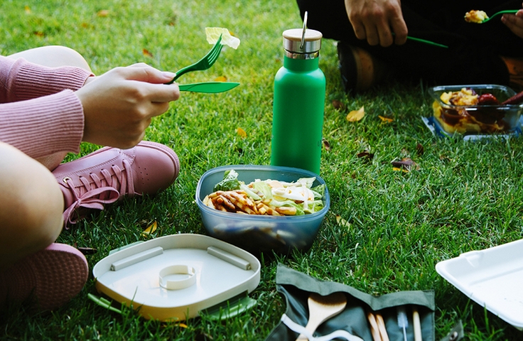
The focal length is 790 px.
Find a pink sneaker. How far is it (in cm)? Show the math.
Location: (115, 176)
Opposite edges: (62, 192), (176, 158)
Size in the image = sqrt((176 - 62)^2 + (192 - 158)^2) = 119 px
Real size ≈ 17.1 cm
Depth = focal length * real size / size in the image = 790 * 17.1 / 119 = 113.5 cm
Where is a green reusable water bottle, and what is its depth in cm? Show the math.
Location: (299, 102)
Opposite edges: (295, 166), (306, 14)
Size in the image = sqrt((306 - 295)^2 + (166 - 14)^2) = 152 px
Real size ≈ 22.1 cm
Depth = focal length * real size / size in the image = 790 * 22.1 / 152 = 114.9 cm
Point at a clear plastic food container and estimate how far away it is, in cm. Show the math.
Location: (260, 224)
Opposite edges: (196, 200), (320, 224)
Size in the image = sqrt((320 - 196)^2 + (224 - 200)^2) = 126 px
Real size ≈ 16.6 cm
Depth = focal length * real size / size in the image = 790 * 16.6 / 126 = 104.1 cm
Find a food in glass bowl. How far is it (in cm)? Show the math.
Location: (475, 109)
Opposite edges: (432, 105), (520, 112)
Size in the image = sqrt((520 - 432)^2 + (112 - 105)^2) = 88 px
Real size ≈ 15.6 cm
Depth = focal length * real size / size in the image = 790 * 15.6 / 88 = 140.0 cm
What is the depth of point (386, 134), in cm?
139.6
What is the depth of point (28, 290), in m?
0.94
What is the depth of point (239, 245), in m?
1.06
